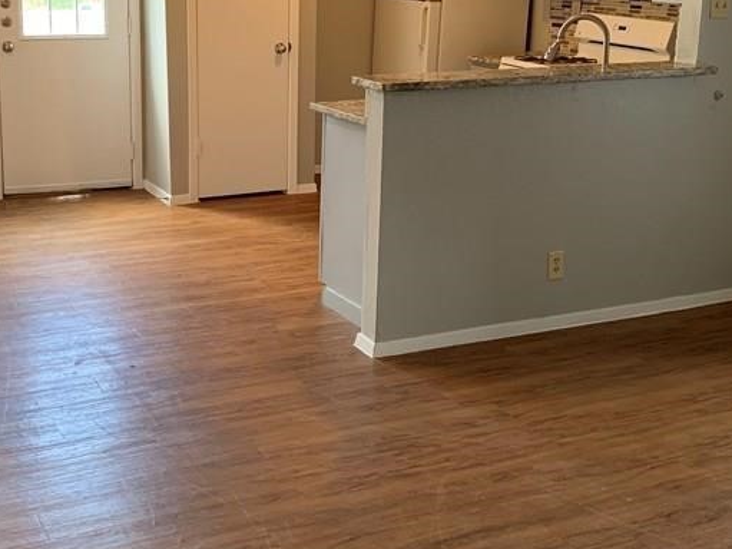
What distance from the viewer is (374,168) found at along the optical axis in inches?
159

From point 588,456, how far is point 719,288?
1.86 meters

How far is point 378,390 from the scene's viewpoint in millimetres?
3891

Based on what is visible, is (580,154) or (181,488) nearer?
(181,488)

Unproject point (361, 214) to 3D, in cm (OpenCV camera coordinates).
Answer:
(-2, -25, 441)

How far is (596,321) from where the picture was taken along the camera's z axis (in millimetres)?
4678

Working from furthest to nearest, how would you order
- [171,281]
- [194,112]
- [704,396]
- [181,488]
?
1. [194,112]
2. [171,281]
3. [704,396]
4. [181,488]

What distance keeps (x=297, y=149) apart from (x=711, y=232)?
271cm

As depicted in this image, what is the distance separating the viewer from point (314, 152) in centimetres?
688

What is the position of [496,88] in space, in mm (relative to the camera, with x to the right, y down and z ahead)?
(502, -721, 4131)

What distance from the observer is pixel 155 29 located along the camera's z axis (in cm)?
616

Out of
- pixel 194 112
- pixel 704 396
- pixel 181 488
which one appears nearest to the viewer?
pixel 181 488

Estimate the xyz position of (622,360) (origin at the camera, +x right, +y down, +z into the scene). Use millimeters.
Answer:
(990, 328, 4265)

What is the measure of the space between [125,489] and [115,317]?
1.46 m

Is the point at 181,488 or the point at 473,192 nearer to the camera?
the point at 181,488

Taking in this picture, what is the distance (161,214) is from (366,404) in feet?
8.99

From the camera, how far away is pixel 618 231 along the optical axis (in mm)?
4615

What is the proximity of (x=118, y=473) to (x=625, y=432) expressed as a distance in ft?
5.43

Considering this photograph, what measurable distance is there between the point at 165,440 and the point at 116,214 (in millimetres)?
2893

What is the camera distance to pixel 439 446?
3.49 m

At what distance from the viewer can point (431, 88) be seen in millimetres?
3989

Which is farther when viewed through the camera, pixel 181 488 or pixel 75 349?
pixel 75 349

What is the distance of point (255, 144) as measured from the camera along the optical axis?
645 centimetres
